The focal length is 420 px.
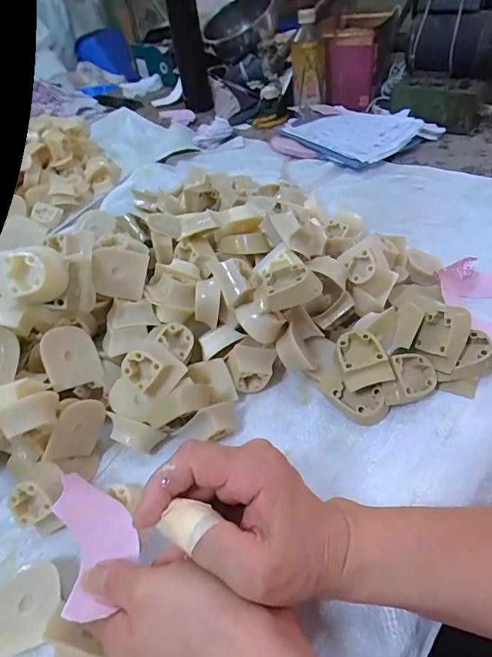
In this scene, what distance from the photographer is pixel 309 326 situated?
0.381 meters

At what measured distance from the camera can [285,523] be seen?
20.4 centimetres

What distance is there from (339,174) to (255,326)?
16.65 inches

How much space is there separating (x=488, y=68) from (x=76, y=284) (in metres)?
0.778

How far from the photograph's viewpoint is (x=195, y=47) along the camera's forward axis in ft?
2.871

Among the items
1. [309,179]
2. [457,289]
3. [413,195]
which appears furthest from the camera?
[309,179]

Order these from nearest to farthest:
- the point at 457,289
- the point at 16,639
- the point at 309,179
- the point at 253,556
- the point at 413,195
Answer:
the point at 253,556, the point at 16,639, the point at 457,289, the point at 413,195, the point at 309,179

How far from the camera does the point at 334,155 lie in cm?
68.7

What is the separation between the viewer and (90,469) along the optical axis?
1.134 feet

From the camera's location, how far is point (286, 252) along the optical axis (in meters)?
0.385

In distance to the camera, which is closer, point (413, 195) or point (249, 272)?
point (249, 272)

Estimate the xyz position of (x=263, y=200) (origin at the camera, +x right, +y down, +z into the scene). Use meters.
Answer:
(0.026, -0.183, 0.603)

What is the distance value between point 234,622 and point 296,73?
87.4cm

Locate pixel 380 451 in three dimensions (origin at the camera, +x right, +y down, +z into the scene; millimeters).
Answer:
(106, 97, 328)

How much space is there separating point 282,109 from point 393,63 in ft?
0.773

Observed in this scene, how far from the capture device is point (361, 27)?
77.0 cm

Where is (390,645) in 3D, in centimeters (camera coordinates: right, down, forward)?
(8.4, 18.4, 24.1)

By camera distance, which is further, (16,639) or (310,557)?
(16,639)

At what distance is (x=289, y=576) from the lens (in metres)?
0.199

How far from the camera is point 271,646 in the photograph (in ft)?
0.606

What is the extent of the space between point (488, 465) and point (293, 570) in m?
0.196

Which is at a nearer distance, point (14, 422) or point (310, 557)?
point (310, 557)

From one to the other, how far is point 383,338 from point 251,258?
0.148 metres
